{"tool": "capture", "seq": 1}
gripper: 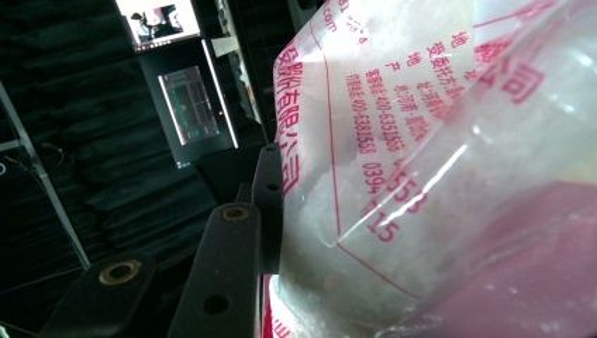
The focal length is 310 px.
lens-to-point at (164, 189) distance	2.21 metres
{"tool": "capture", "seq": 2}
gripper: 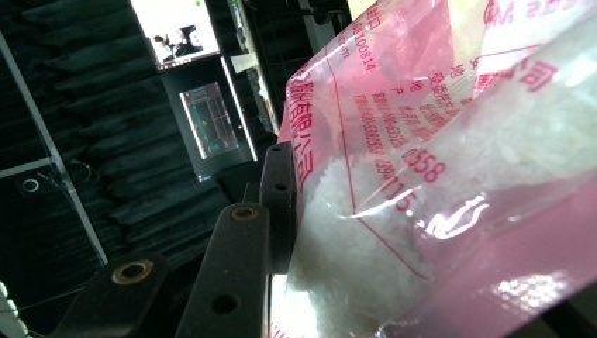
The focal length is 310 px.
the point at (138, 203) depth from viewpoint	2.24 metres
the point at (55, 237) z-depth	2.25 metres
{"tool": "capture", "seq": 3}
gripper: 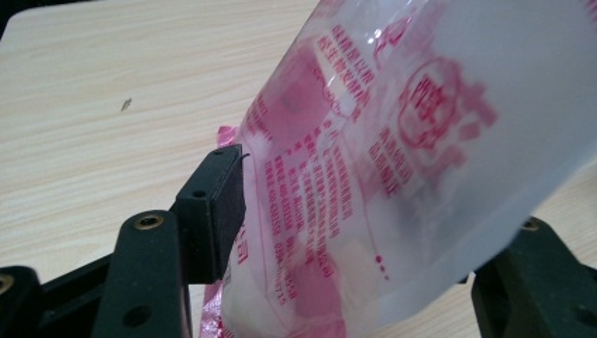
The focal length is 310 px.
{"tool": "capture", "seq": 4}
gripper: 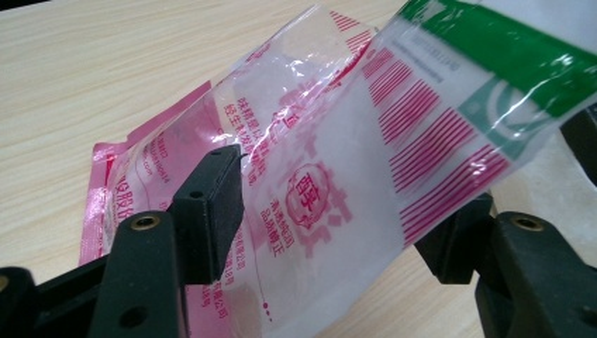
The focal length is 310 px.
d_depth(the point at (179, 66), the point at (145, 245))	0.22 metres
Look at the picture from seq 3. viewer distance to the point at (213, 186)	0.08 metres
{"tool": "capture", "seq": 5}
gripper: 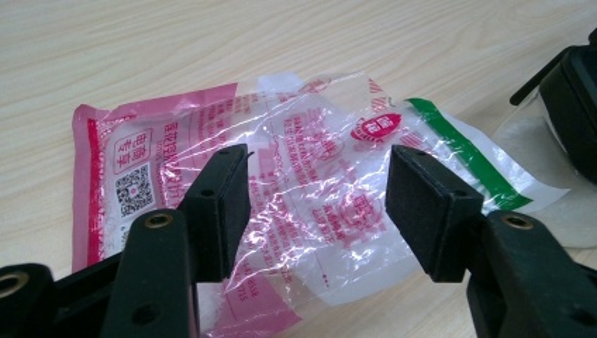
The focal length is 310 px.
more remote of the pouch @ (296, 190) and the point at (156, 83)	the point at (156, 83)
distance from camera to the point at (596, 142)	0.12 metres
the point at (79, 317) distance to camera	0.06 metres
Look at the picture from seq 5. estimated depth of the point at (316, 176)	0.16 metres
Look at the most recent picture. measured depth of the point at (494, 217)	0.07 metres
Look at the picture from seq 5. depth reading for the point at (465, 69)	0.27 metres
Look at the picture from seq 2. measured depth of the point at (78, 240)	2.27 metres
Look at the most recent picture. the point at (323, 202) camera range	0.15 metres
